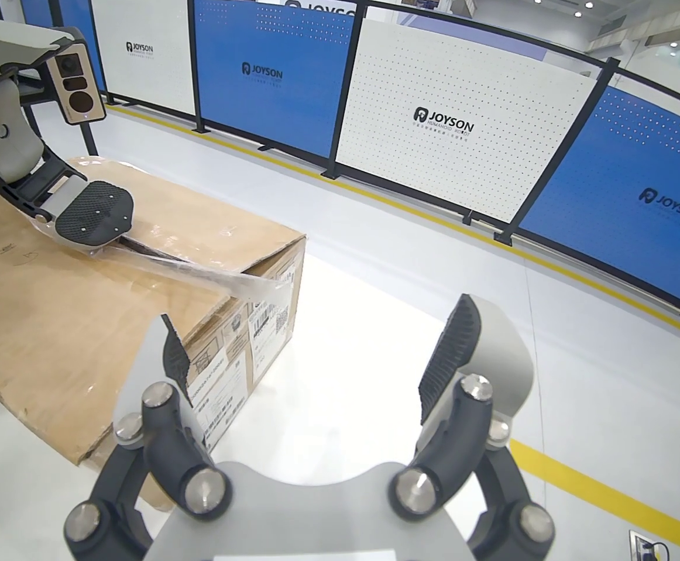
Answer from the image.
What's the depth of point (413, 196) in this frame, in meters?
2.346

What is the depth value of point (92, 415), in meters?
0.132

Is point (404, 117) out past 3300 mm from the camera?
No

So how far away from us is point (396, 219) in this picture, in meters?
2.039

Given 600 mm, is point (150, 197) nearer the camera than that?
Yes

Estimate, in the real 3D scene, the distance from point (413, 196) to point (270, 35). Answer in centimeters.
153.6

